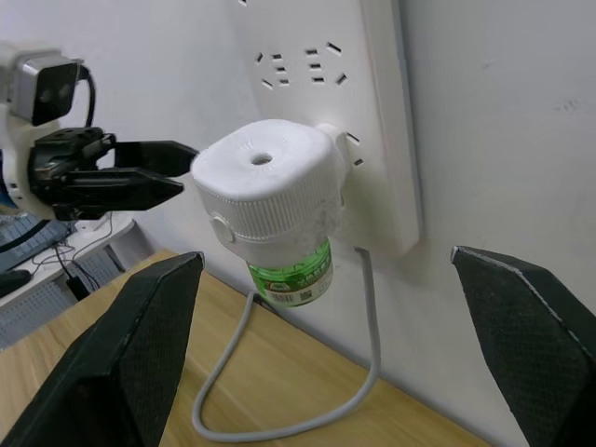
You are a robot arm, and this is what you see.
Okay, the surface at [79, 155] versus the surface at [413, 32]: which one's closer to the camera?
(A) the surface at [79, 155]
(B) the surface at [413, 32]
B
which is deeper the surface at [540, 312] or the surface at [285, 291]
(A) the surface at [540, 312]
(B) the surface at [285, 291]
B
Tell me how far into the scene the surface at [395, 149] sits, measured from the camera.
(A) 5.7 cm
(B) 3.3 cm
(C) 10.0 cm
(D) 17.4 cm
D
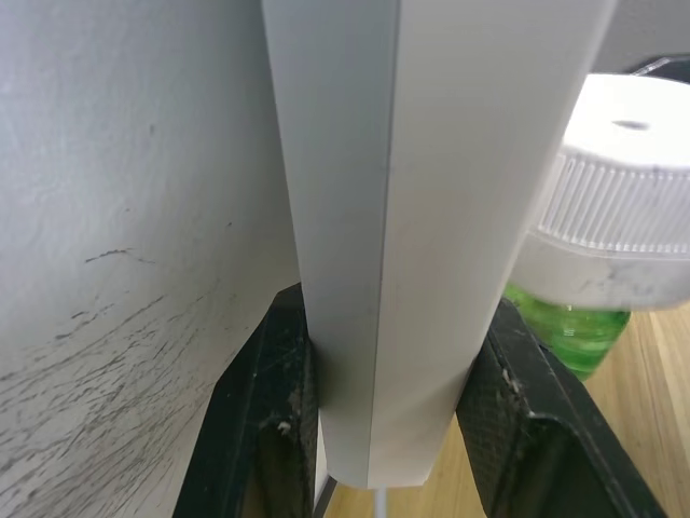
which is deeper the surface at [311, 491] or the surface at [369, 173]
(A) the surface at [369, 173]
(B) the surface at [311, 491]
B
Tell me how far into the scene the surface at [487, 371] sits, measured from the camera.
(A) 11.2 cm
(B) 6.5 cm
B
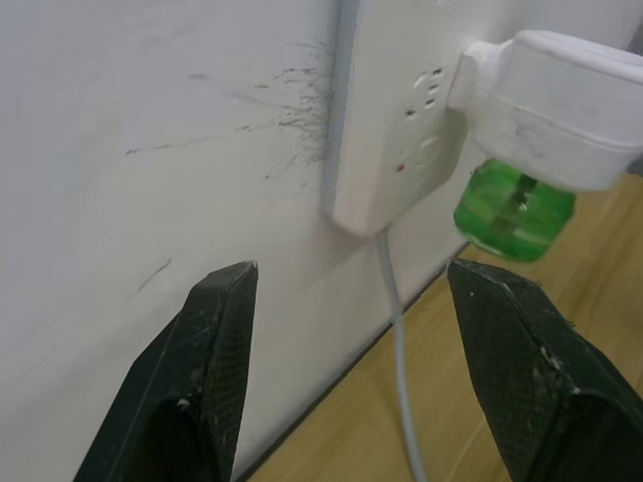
which is deeper the surface at [398, 85] or the surface at [119, 18]
(A) the surface at [398, 85]
(B) the surface at [119, 18]
A
Tell me how far into the scene the surface at [324, 452] sits, measured from the camera.
(A) 28.1 cm
(B) 13.1 cm
A
